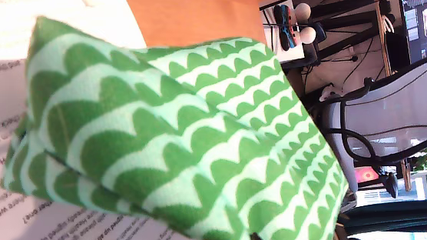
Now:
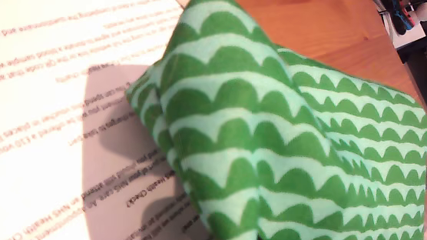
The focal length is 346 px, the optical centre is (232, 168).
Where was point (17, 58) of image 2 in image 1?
out of view
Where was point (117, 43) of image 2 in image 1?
out of view
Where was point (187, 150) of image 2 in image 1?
moved
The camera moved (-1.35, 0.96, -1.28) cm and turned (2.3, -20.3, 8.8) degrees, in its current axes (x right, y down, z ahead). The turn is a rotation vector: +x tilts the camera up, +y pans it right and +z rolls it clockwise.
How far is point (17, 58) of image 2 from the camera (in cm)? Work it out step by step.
Match in image 1: out of view, so can't triangulate
Depth by eye: about 14.1 cm
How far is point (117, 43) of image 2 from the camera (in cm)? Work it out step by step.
Match in image 1: out of view, so can't triangulate
Depth by eye: about 17.3 cm
